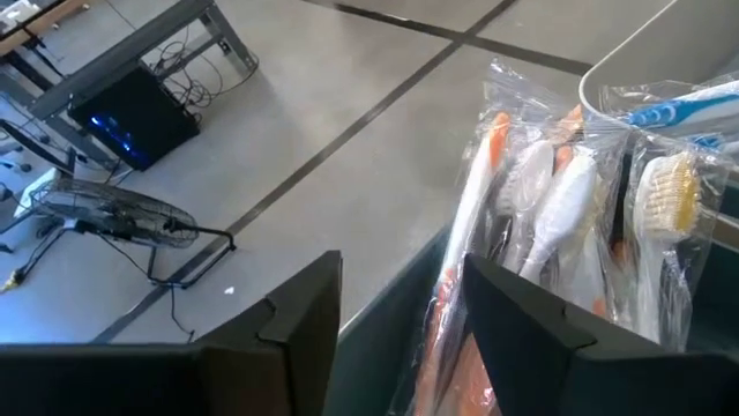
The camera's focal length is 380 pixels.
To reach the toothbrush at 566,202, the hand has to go right.
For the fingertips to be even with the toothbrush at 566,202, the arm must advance 0.8in.
